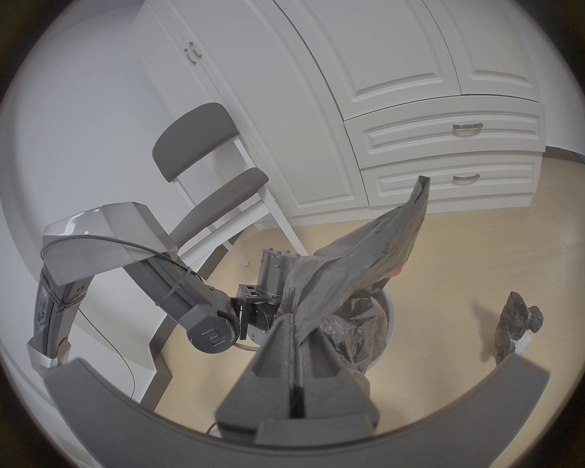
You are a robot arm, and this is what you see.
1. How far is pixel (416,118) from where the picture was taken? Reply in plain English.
From the viewpoint of this photo, pixel (416,118) is 0.328 metres away.
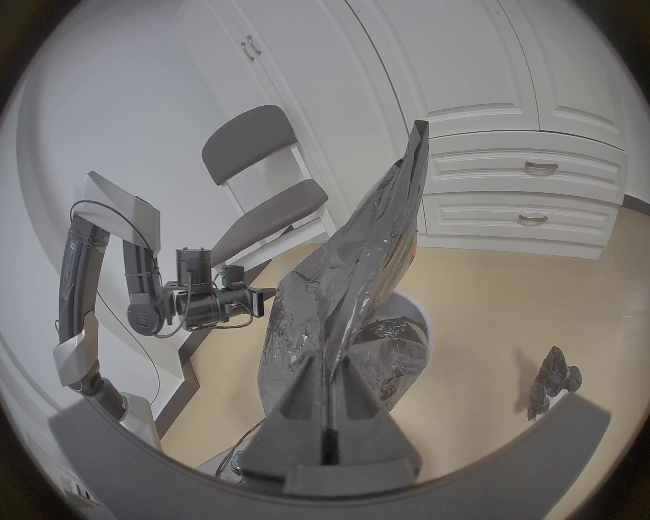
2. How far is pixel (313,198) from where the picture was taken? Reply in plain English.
From the viewpoint of this photo, pixel (313,198) is 0.401 metres away.
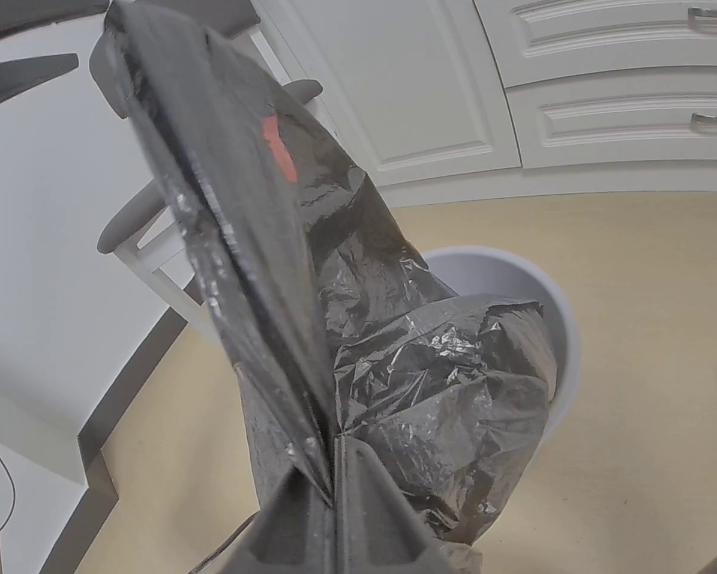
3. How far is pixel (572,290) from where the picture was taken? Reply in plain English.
From the viewpoint of this photo, pixel (572,290) is 0.471 metres away.
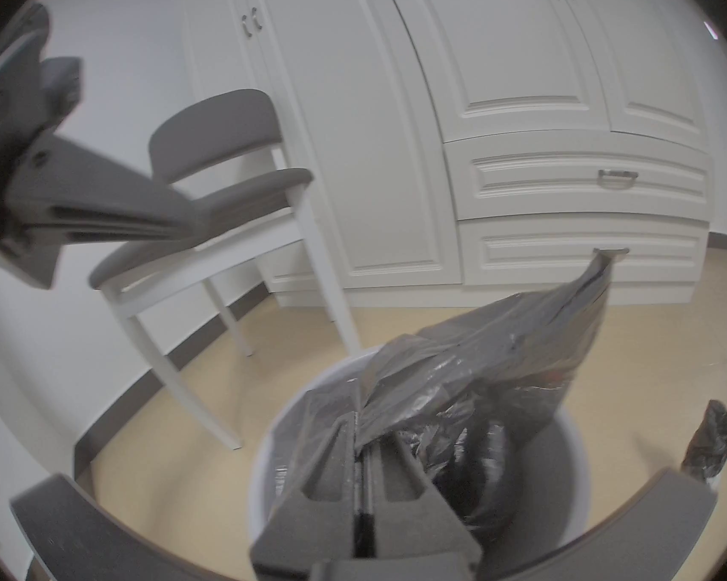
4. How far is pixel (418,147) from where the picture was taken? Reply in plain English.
From the viewpoint of this photo, pixel (418,147) is 0.457 metres away.
